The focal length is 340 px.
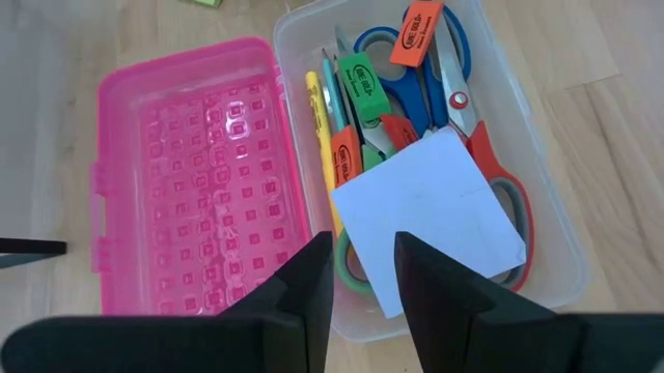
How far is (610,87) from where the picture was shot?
0.20 metres

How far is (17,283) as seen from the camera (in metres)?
0.29

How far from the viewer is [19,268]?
0.29 m

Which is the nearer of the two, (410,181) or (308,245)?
(308,245)

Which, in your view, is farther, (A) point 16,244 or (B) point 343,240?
(A) point 16,244

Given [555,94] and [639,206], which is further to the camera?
[555,94]

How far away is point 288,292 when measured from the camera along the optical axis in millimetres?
66

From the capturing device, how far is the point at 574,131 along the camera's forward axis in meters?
0.20

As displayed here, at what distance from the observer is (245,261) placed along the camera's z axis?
233mm

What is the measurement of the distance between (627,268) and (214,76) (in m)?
0.29

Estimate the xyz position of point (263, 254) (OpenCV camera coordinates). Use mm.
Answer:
(-49, 45, 231)

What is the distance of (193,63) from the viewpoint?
0.816 feet

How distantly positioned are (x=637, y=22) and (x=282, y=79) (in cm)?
22.4

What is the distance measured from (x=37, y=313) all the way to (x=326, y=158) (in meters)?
0.27

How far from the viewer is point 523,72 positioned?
0.713ft

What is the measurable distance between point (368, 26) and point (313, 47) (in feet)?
0.14

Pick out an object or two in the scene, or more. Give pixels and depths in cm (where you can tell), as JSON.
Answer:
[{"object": "orange eraser", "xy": [421, 21], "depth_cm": 21.6}, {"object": "clear box", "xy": [561, 238]}, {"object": "yellow pencil", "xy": [319, 113], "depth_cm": 23.6}]

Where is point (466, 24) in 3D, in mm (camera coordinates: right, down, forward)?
(84, -106, 213)
